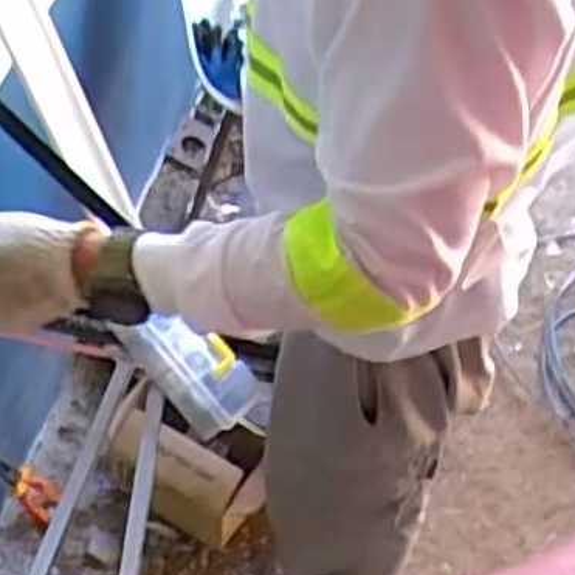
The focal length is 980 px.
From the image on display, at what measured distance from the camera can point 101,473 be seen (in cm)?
171.2

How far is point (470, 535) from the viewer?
171.1 centimetres

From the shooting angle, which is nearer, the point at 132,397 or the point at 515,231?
the point at 515,231

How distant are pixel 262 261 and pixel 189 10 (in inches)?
66.07

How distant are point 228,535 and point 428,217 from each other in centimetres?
120.4

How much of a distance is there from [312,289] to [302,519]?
0.620 metres

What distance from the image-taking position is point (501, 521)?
1.739 m

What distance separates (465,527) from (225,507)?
0.414 metres

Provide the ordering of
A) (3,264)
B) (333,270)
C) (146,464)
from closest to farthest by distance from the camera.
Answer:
(333,270) < (3,264) < (146,464)

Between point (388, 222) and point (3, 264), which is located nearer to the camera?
point (388, 222)

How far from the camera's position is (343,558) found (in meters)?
1.294

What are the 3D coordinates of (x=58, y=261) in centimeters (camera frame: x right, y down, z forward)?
(-17.2, -2.0, 72.9)

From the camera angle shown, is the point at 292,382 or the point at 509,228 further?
the point at 292,382

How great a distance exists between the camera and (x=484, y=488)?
1.795 meters

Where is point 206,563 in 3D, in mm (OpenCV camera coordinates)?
(-139, 469, 1703)

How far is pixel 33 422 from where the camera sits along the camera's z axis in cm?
173.5

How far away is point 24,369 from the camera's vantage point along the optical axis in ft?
5.642

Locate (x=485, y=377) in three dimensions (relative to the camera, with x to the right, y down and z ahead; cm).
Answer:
(19.8, 8.9, 100.8)

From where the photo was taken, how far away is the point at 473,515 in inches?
68.73

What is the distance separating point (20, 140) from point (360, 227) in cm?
71.3

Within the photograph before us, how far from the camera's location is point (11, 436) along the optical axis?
5.527 feet

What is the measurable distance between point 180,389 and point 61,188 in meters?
0.302

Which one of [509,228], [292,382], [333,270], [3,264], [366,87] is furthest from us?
[292,382]
